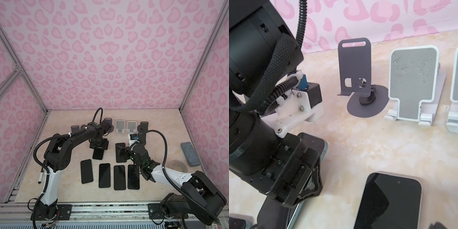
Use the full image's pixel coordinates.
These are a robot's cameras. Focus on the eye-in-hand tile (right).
- farther from viewpoint the phone at pixel x=282, y=220 vs the surface at x=431, y=219: phone at pixel x=282, y=220
- Euclidean distance the phone at pixel x=282, y=220 to the surface at x=415, y=82 (cm): 26.2
- closest to lens, the surface at x=331, y=26 or the surface at x=451, y=161: surface at x=451, y=161
- closer one (the surface at x=444, y=140, the surface at x=341, y=5): surface at x=444, y=140
- depth reading for the surface at x=243, y=57 (cm): 13.5
